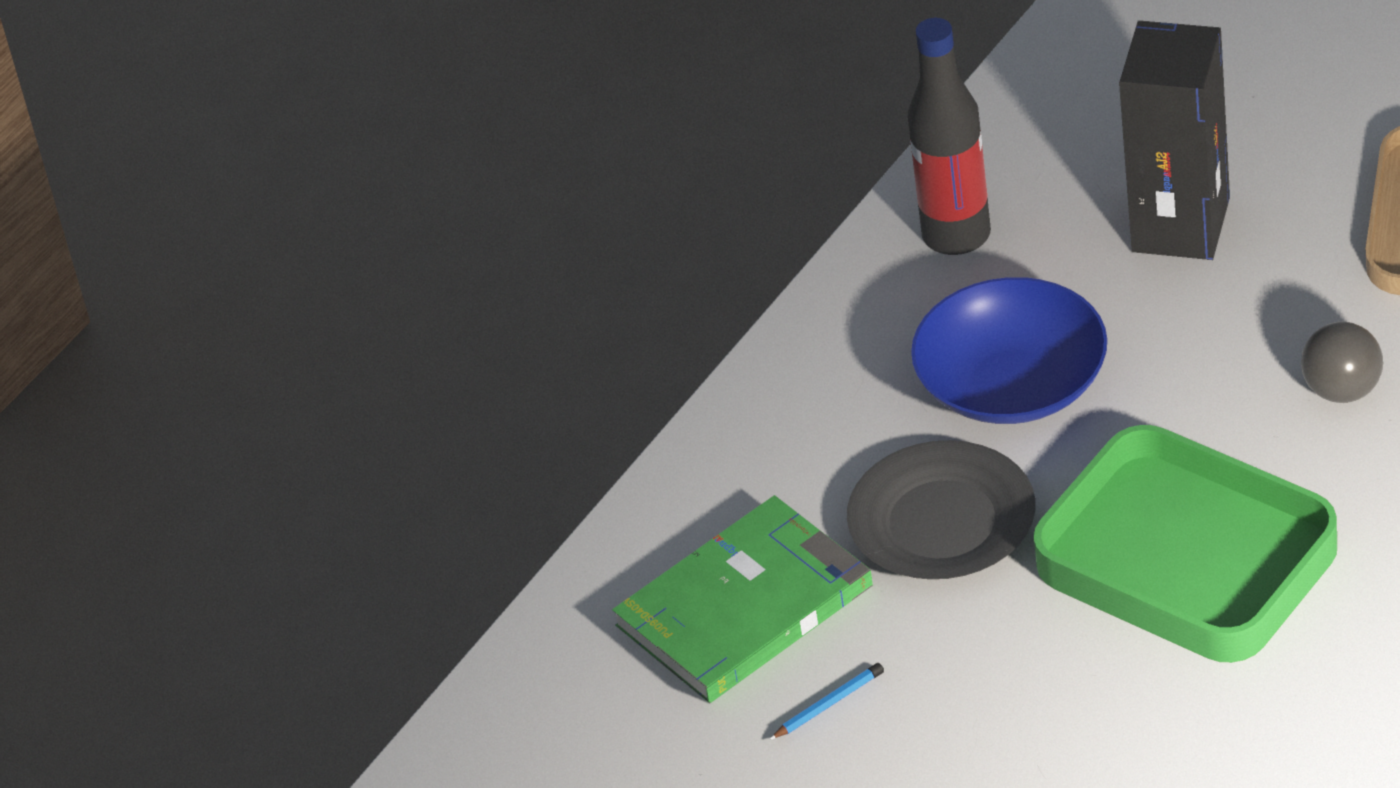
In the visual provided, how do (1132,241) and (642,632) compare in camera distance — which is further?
(1132,241)

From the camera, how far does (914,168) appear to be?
402.3cm

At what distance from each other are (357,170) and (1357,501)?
1.923 m

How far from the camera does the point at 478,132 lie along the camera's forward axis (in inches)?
215.97

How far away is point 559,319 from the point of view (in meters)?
5.253

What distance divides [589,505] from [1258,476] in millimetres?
1373

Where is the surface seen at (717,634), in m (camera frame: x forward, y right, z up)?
(3.768, 0.014, -0.191)

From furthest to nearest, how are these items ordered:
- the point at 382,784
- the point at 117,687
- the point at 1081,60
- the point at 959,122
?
1. the point at 117,687
2. the point at 1081,60
3. the point at 959,122
4. the point at 382,784

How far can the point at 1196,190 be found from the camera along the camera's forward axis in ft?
13.021

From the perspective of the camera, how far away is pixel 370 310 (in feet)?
17.386

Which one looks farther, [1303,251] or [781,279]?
[781,279]

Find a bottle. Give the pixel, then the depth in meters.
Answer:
(947,148), 3.977 meters

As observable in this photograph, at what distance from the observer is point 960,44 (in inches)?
216.26

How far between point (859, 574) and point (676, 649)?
16.1 centimetres

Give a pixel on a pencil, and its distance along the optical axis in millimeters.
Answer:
[829,700], 3721 millimeters

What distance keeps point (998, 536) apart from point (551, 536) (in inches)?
49.99

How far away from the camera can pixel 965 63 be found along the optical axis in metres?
5.469

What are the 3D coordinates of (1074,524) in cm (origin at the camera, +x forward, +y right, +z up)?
(382.8, 30.2, -10.5)

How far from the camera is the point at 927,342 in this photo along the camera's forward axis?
3.955 meters
